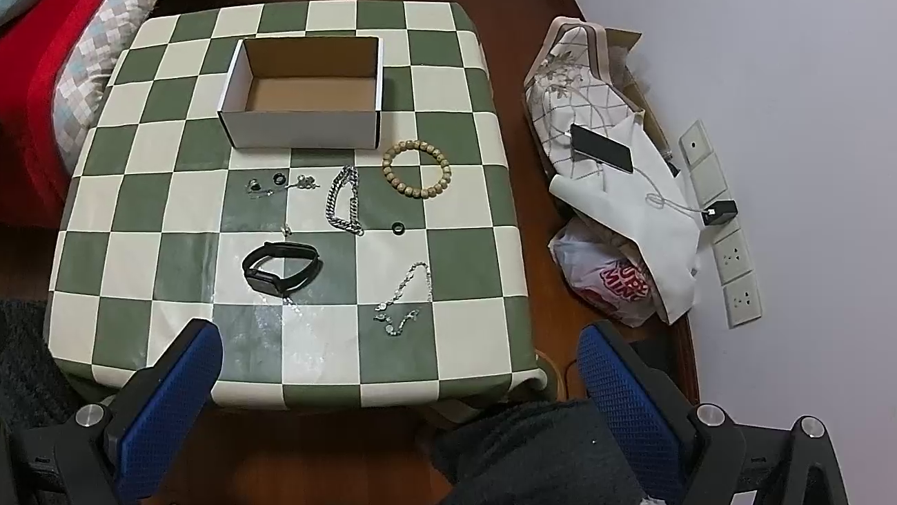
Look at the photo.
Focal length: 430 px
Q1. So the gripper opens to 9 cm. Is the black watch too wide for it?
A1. no

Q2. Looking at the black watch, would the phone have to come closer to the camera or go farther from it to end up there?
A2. closer

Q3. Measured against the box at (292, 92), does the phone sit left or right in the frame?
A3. right

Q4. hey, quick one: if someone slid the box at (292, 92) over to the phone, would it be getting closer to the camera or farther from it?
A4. farther

